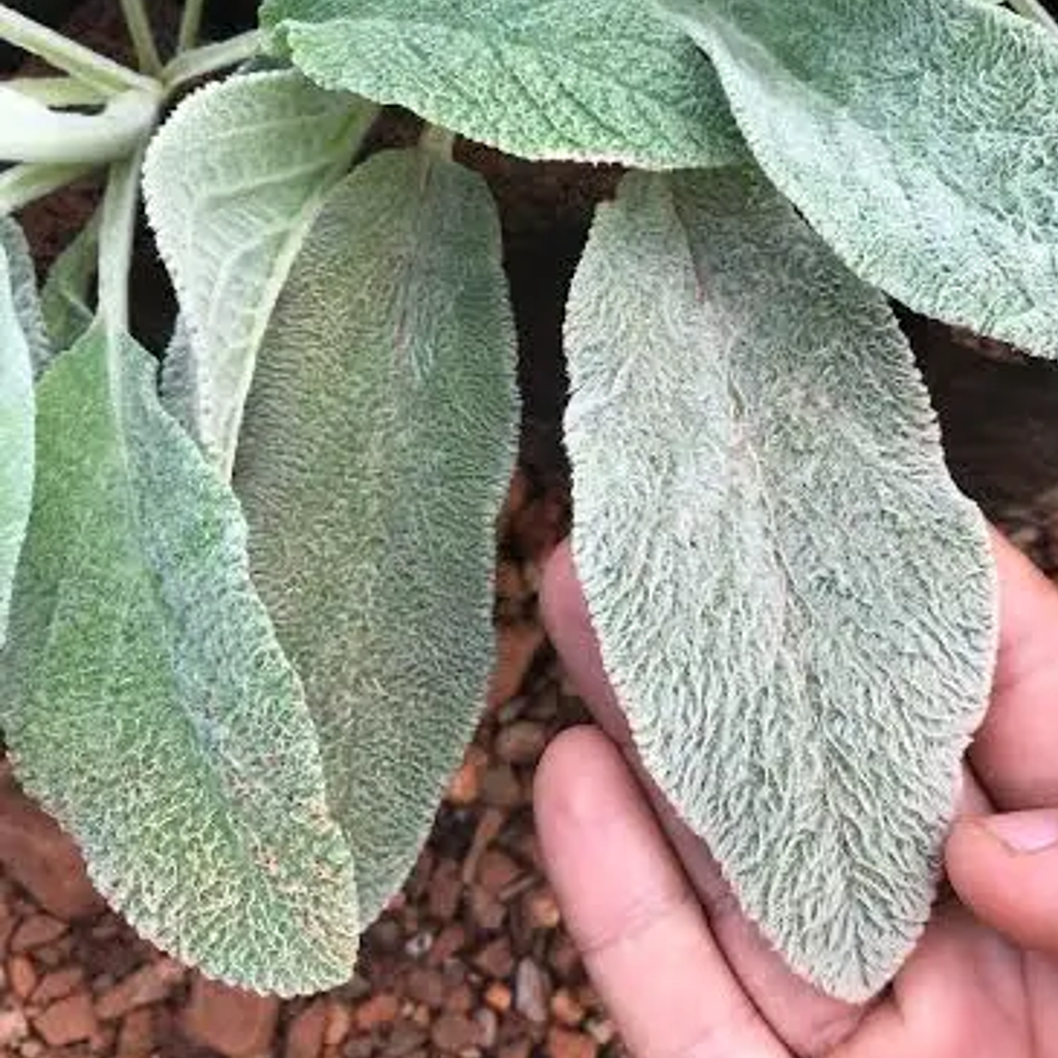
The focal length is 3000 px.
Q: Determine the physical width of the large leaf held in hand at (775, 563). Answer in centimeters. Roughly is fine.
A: 6 cm
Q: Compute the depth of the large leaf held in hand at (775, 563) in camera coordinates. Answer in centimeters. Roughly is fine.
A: 42 cm
